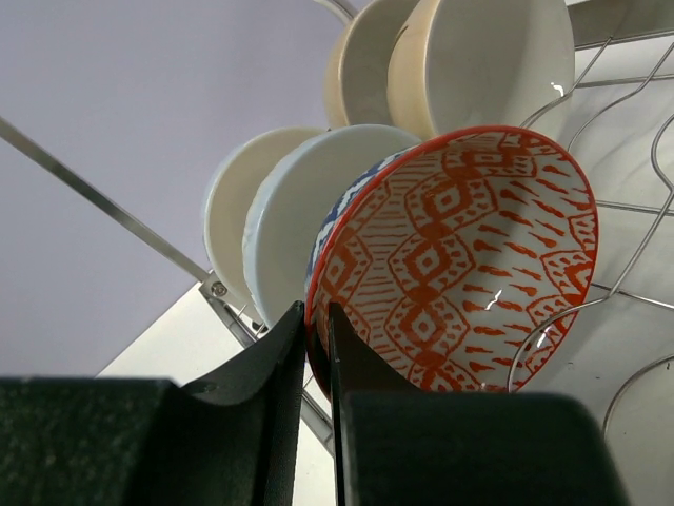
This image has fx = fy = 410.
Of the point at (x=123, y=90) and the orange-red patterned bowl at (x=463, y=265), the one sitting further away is the point at (x=123, y=90).
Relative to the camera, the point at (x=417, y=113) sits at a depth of 0.222 m.
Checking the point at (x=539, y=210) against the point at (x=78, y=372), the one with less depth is the point at (x=539, y=210).
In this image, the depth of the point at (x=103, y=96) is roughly 0.409 m.
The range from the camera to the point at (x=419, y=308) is 0.184 m.
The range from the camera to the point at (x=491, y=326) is 0.186 m.
